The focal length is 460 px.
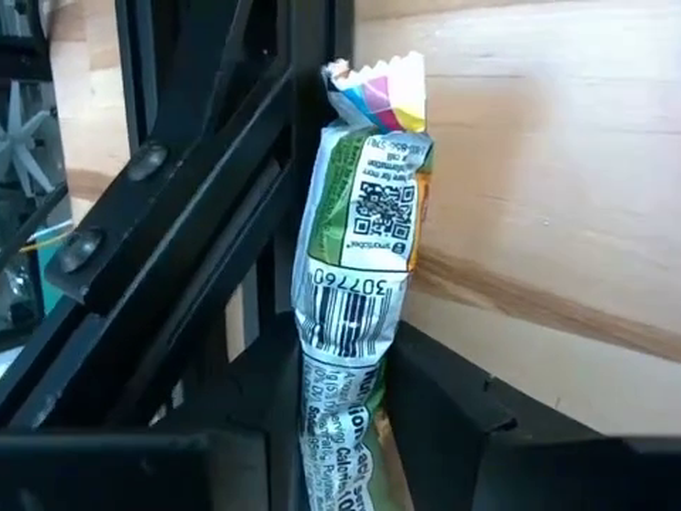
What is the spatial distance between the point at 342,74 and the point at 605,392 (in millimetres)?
78

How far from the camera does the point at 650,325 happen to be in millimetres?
82

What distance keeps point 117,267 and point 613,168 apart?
0.087m

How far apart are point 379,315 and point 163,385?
0.045m

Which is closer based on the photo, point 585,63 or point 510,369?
point 585,63

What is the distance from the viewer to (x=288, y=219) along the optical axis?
0.105m

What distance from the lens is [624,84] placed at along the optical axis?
0.076 metres

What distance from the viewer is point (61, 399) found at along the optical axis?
2.97 inches

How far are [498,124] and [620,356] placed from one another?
4.8 centimetres

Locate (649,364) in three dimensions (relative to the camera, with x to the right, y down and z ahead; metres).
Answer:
(0.054, 0.019, 0.084)

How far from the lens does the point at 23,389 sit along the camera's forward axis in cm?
7.9

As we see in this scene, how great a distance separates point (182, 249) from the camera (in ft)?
0.286

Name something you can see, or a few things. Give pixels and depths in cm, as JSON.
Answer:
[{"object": "black frame rail", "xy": [192, 213], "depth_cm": 8.7}]

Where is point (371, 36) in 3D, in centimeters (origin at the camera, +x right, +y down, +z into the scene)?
(0.6, -4.8, 10.1)

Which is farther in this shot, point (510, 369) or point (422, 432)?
point (510, 369)

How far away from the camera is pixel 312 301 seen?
0.089 meters

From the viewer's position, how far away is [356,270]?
0.086m
